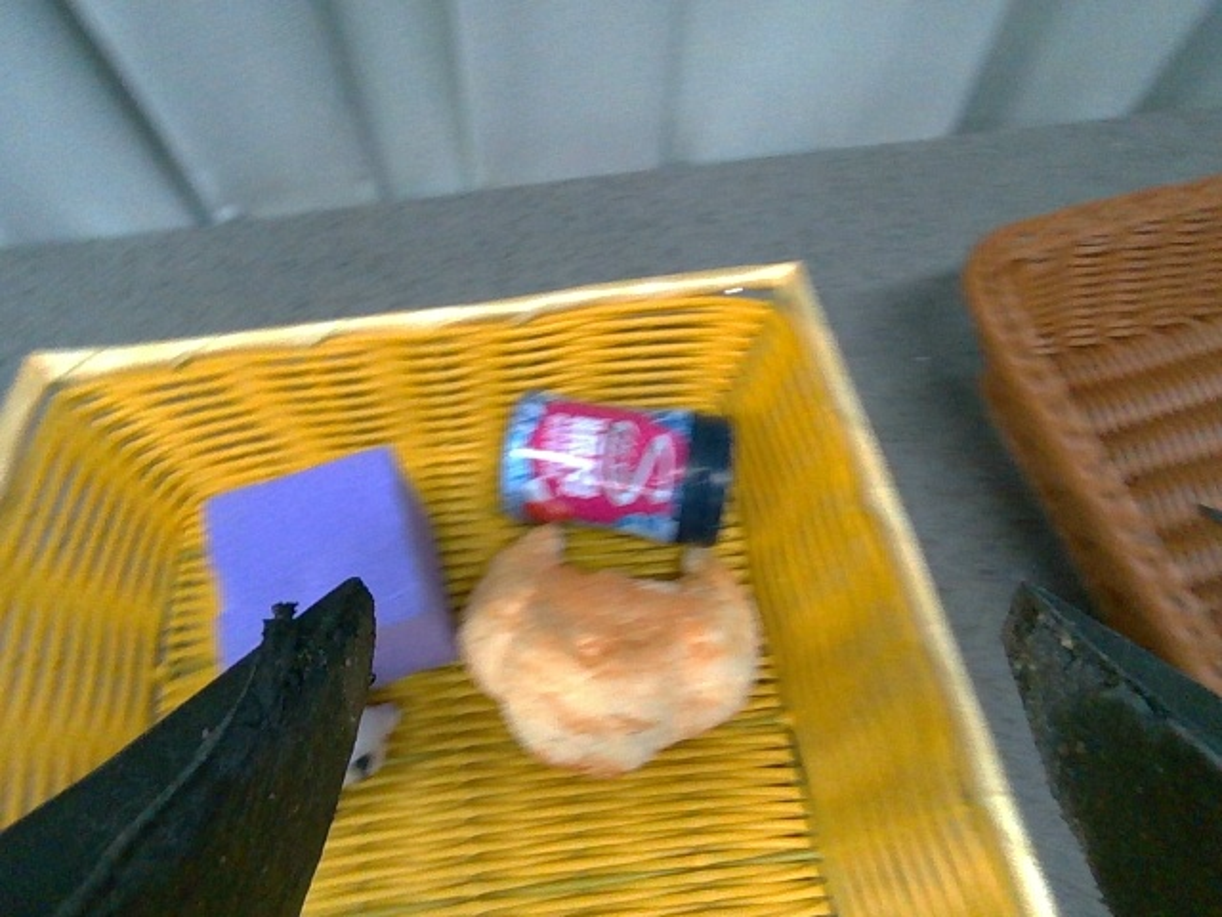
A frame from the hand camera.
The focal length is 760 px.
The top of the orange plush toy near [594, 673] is 5 centimeters above the table.
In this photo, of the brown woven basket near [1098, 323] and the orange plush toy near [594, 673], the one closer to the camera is the orange plush toy.
